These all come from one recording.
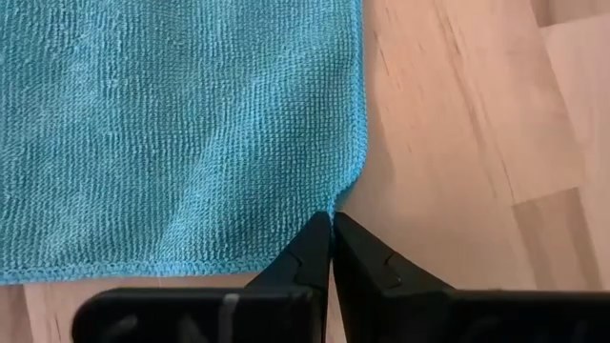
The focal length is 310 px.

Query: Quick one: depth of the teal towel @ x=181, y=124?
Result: Somewhere near 0.11 metres.
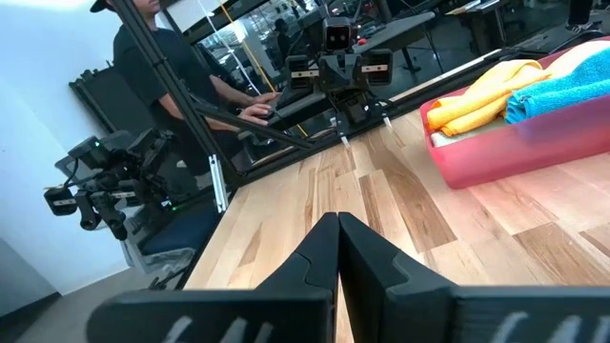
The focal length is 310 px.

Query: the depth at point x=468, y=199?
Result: Depth: 0.37 metres.
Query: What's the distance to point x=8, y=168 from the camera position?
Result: Somewhere near 2.34 metres.
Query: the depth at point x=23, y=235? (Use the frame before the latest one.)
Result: Depth: 0.10 metres.
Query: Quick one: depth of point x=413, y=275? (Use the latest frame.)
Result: It's about 0.06 metres away.
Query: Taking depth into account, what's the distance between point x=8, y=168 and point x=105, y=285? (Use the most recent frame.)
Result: Best guess: 1.16 metres.
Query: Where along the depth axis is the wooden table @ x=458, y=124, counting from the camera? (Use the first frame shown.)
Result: Somewhere near 0.13 metres.
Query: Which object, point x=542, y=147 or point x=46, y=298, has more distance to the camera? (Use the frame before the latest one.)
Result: Point x=542, y=147 is the farther one.
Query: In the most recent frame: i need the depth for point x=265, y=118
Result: Somewhere near 1.16 metres.
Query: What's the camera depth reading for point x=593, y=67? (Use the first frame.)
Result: Its depth is about 0.14 metres.
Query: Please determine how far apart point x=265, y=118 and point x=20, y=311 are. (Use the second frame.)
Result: ~3.37 metres
